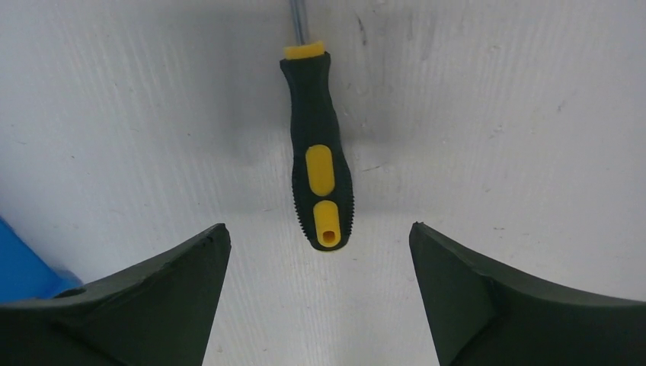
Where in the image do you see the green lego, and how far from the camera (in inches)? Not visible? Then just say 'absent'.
absent

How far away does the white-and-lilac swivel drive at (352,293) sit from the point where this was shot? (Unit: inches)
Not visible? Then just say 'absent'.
absent

